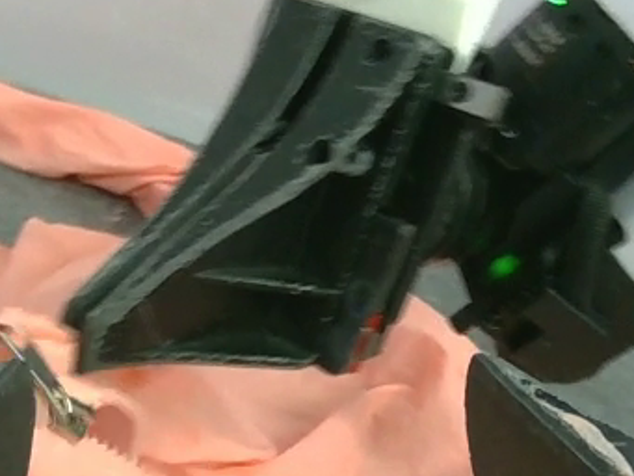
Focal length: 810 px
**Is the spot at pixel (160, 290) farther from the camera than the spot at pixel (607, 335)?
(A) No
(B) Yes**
(A) No

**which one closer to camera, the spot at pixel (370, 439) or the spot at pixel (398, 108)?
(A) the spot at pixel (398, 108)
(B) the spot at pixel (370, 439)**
(A) the spot at pixel (398, 108)

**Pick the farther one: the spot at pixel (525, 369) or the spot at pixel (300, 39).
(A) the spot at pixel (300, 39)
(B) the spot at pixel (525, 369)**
(B) the spot at pixel (525, 369)

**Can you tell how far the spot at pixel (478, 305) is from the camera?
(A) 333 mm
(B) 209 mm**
(A) 333 mm

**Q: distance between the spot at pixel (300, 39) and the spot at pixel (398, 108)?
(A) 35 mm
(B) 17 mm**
(A) 35 mm

